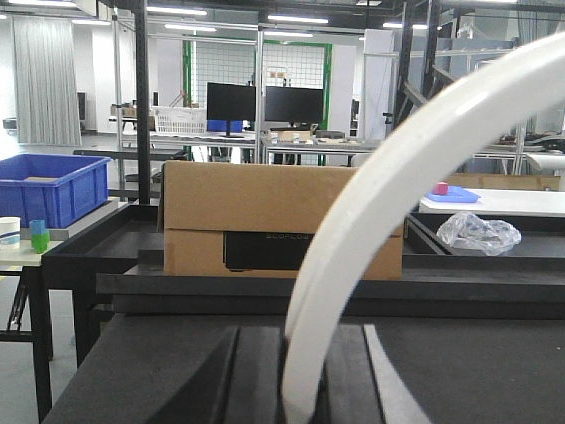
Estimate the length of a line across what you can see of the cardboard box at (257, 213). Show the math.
Physical span ≈ 21.0 cm
Endpoints: (255, 276), (259, 165)
Apparent span = √((259 - 255)² + (276 - 165)²) = 111 px
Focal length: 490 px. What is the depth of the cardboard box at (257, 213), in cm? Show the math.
Depth = focal length · physical span / apparent span = 490 · 21.0 / 111 = 92.7 cm
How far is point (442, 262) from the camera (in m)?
1.157
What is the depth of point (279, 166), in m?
0.903
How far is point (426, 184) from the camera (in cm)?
7.5
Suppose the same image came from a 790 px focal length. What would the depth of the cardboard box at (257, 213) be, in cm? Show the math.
Depth = focal length · physical span / apparent span = 790 · 21.0 / 111 = 149.5 cm
